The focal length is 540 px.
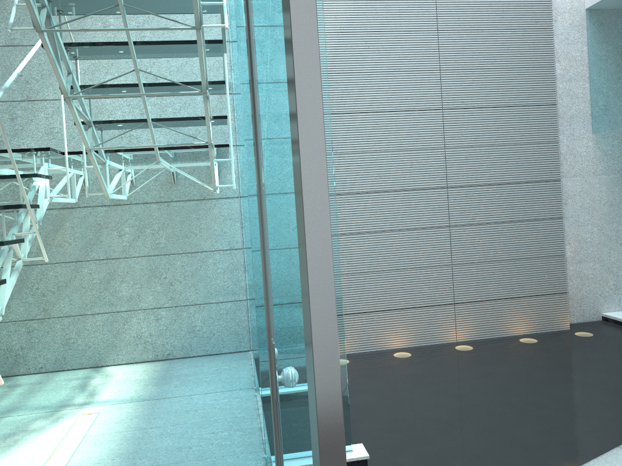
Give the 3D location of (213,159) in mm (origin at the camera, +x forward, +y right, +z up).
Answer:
(3022, -547, 306)

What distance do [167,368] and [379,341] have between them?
1.61m

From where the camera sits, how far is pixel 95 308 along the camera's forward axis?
4047 mm

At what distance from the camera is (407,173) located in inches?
166

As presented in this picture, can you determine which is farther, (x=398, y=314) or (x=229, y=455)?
(x=398, y=314)

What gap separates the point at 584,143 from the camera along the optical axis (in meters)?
4.66

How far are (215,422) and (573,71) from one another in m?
4.04

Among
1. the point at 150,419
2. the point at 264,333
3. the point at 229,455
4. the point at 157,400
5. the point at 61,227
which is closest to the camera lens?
the point at 264,333

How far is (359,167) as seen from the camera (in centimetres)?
417

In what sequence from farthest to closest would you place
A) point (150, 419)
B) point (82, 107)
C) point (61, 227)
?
point (61, 227), point (150, 419), point (82, 107)

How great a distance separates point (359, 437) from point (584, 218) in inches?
122

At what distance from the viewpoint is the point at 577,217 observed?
4.66 meters

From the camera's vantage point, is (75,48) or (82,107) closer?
(75,48)

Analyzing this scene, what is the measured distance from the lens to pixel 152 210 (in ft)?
13.5

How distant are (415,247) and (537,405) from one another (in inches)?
61.8

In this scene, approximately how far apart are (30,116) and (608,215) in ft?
15.7

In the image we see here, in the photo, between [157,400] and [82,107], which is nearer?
[82,107]

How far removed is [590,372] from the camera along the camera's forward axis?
341 centimetres

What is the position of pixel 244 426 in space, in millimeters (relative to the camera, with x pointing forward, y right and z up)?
(2779, -343, -1098)

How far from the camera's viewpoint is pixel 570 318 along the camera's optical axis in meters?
4.66

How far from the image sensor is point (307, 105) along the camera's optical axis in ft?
1.82

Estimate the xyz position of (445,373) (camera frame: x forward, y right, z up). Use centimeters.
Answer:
(358, 89, -106)

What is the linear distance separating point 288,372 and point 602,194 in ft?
15.0
